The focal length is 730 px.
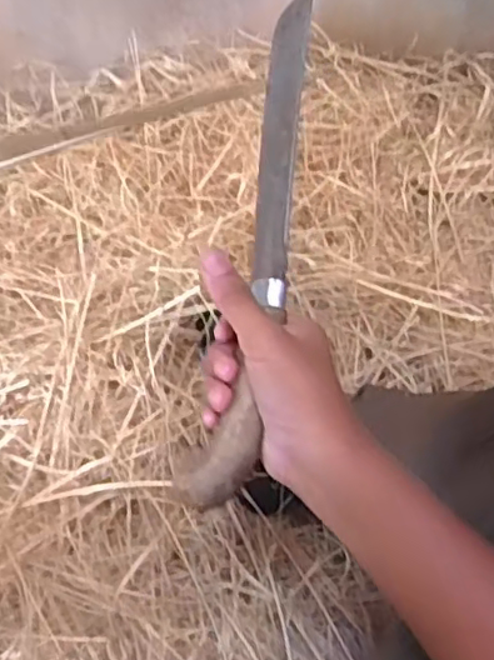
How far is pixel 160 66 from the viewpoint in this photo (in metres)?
0.942

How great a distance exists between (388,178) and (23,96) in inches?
18.83

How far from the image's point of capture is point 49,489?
0.751m

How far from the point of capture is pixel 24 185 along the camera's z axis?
898mm

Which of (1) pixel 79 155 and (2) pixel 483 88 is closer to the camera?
(1) pixel 79 155

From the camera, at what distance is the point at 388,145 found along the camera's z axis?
97.5cm

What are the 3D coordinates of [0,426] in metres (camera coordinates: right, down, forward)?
(-0.263, 0.104, 0.795)

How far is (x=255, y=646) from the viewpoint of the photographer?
697mm

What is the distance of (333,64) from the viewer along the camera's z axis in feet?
3.110

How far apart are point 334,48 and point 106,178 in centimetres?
33.7

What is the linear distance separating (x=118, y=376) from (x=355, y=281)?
31.5 cm

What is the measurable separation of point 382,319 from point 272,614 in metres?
0.377

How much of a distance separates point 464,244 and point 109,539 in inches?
23.41

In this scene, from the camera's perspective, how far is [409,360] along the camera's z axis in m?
0.894

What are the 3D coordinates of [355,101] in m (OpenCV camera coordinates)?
(0.143, -0.298, 0.959)

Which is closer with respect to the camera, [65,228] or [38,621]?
[38,621]

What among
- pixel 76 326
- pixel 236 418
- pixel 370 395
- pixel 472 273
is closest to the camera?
pixel 236 418

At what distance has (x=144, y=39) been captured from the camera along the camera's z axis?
3.051 ft

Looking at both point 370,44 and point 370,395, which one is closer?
point 370,395

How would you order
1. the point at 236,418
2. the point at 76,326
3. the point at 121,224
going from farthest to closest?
the point at 121,224, the point at 76,326, the point at 236,418

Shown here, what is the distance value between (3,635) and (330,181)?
63.1 centimetres

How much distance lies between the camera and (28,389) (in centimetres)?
82.5

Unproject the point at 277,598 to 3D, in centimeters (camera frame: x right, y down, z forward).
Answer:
(2.9, 25.6, 69.7)
